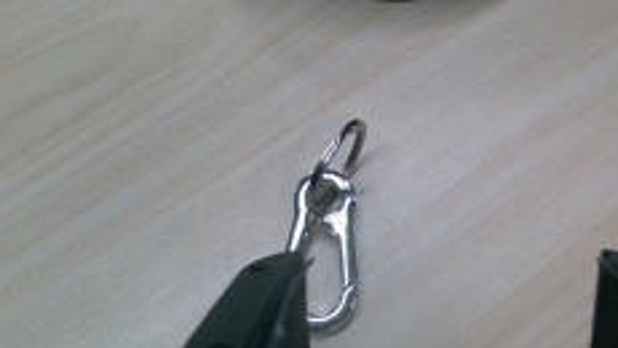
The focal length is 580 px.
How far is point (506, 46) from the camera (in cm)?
20.2
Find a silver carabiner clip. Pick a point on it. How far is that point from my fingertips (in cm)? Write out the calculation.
Where the fingertips would meet: pixel (445, 295), depth ≈ 11.4 cm
Silver carabiner clip: pixel (322, 196), depth ≈ 17.9 cm
Ahead = object depth − fingertip depth = 17.9 − 11.4 = 6.5 cm
Right of the fingertips ≈ -3.2 cm
Down from the fingertips ≈ -2.6 cm
Straight-line distance = √(ahead² + right² + down²) = √(6.5² + (-3.2)² + (-2.6)²) = 7.7 cm
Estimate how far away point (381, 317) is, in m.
0.17
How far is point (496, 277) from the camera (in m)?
0.18
